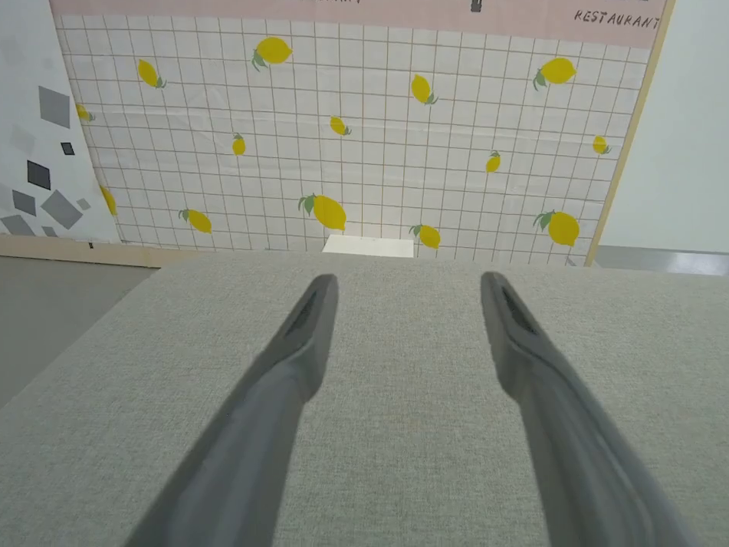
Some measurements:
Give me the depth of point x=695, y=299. 36.2 cm
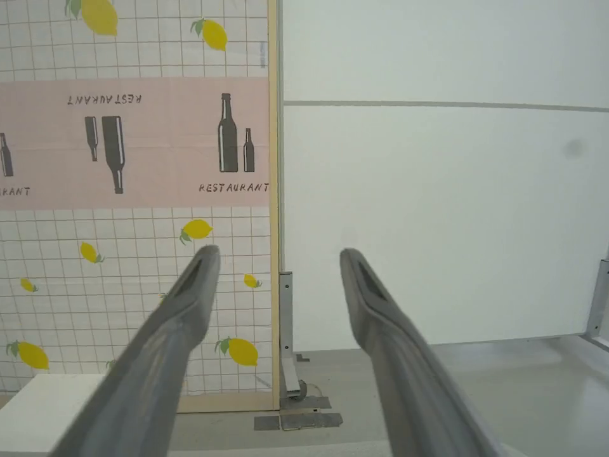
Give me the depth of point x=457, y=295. 109.0 cm
